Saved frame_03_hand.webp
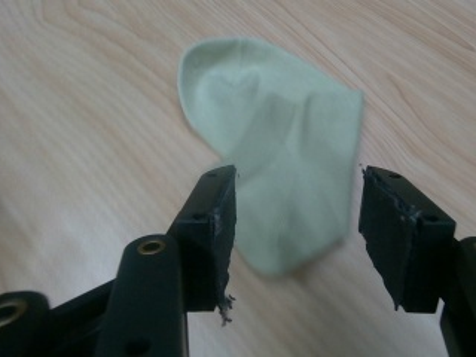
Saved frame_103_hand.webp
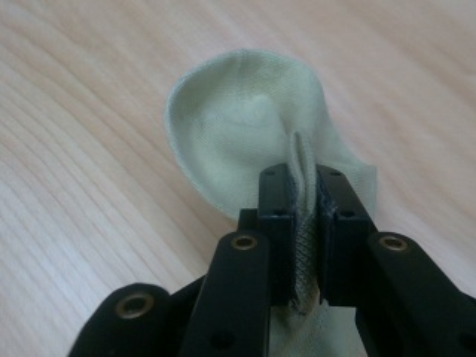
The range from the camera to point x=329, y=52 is 0.173 m.
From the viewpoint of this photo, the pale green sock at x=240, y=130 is 0.110 m away.
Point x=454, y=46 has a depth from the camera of 0.174 m.
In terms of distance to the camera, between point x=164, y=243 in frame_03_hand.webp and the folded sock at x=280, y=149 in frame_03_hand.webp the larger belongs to the folded sock at x=280, y=149 in frame_03_hand.webp.
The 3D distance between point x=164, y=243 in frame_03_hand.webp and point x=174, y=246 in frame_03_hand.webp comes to 0.003 m.
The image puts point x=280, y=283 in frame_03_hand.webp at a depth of 0.151 m.
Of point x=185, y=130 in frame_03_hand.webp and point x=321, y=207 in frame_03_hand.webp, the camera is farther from point x=185, y=130 in frame_03_hand.webp.
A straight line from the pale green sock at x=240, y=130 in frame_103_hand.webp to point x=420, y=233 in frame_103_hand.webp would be 0.098 m long.
